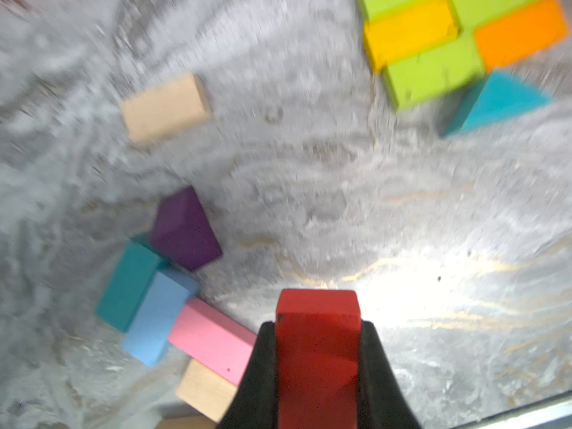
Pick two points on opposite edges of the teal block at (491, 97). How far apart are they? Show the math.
Actual size ~ 2.7 cm
Endpoints: (485, 77), (499, 120)
Size in pixels = sqrt((499 - 485)**2 + (120 - 77)**2) = 45 px
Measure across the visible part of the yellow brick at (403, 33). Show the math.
Actual size ~ 6.3 cm
Endpoints: (366, 49), (452, 14)
Size in pixels = sqrt((452 - 366)**2 + (49 - 14)**2) = 93 px
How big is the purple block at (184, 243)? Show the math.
Actual size ~ 5.5 cm
Endpoints: (164, 199), (196, 269)
Size in pixels = sqrt((196 - 164)**2 + (269 - 199)**2) = 77 px
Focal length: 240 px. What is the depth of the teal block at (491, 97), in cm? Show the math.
Distance = focal length * actual size / size in pixels = 240 * 2.7 / 45 = 14.4 cm
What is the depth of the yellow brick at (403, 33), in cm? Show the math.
Distance = focal length * actual size / size in pixels = 240 * 6.3 / 93 = 16.3 cm
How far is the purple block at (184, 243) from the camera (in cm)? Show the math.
Distance = focal length * actual size / size in pixels = 240 * 5.5 / 77 = 17.1 cm
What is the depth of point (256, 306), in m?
0.189
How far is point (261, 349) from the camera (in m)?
0.079
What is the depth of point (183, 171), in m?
0.192
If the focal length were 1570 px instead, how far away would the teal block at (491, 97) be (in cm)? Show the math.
Distance = focal length * actual size / size in pixels = 1570 * 2.7 / 45 = 94.2 cm
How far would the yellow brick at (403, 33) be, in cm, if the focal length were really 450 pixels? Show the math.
Distance = focal length * actual size / size in pixels = 450 * 6.3 / 93 = 30.5 cm
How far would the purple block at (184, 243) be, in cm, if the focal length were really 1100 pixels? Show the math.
Distance = focal length * actual size / size in pixels = 1100 * 5.5 / 77 = 78.6 cm
